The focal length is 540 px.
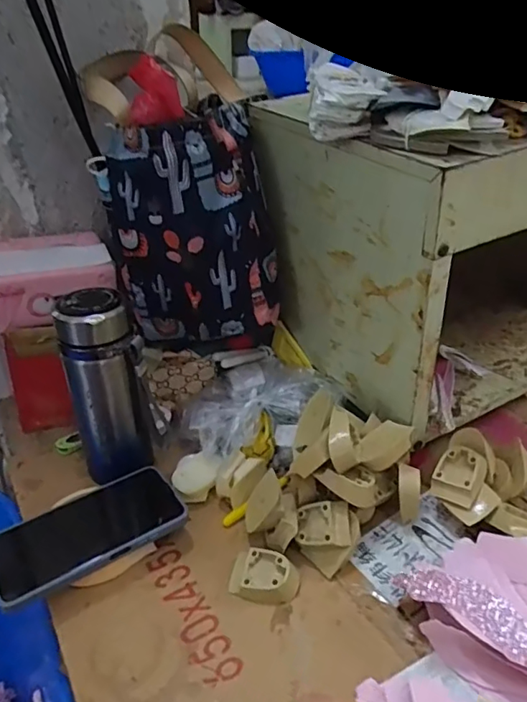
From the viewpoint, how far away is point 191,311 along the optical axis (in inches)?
22.56

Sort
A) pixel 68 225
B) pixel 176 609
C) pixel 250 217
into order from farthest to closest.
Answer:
1. pixel 68 225
2. pixel 250 217
3. pixel 176 609

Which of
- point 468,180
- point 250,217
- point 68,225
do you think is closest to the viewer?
point 468,180

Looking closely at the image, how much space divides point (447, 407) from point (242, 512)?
22.5cm

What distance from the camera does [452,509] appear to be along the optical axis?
1.580 ft

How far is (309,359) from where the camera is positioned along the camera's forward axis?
659mm

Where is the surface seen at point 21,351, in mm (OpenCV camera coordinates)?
(-255, 0, 572)

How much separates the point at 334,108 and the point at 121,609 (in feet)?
1.45

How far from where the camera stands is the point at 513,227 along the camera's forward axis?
1.464 feet

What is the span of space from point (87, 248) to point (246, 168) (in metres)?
0.19

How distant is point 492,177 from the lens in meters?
0.40

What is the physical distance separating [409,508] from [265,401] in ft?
0.60

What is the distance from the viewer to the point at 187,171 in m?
0.50

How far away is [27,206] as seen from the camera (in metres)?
0.61

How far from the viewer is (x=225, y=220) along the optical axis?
1.764ft

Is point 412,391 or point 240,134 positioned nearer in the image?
point 412,391

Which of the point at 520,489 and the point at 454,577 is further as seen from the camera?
the point at 520,489

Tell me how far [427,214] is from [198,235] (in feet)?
0.74

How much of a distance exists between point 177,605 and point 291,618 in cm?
9.5

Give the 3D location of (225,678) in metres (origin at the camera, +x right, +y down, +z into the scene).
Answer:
(-0.028, 0.244, 0.403)

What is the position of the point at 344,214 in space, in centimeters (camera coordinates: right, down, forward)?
(7.5, -12.7, 50.2)

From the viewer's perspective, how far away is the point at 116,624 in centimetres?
43.9

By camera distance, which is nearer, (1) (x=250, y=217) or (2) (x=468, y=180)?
(2) (x=468, y=180)
